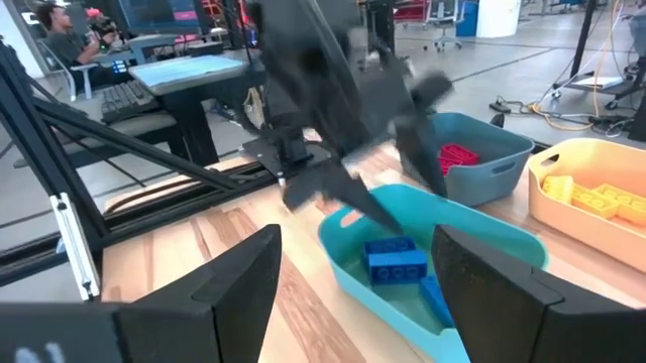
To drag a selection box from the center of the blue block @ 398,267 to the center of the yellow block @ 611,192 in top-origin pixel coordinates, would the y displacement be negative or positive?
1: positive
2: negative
2
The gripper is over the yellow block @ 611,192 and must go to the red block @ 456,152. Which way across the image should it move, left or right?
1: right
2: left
2
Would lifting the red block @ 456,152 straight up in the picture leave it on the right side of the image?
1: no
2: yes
2
